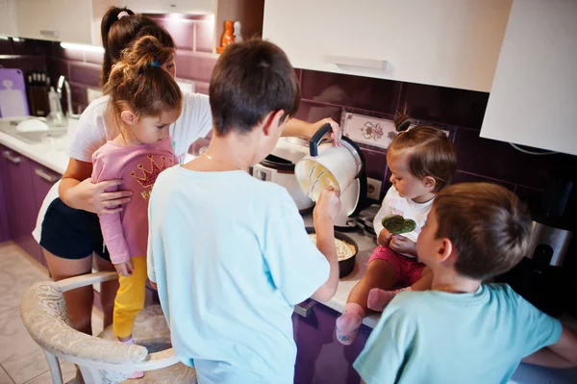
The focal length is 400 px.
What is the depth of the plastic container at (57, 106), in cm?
272.3
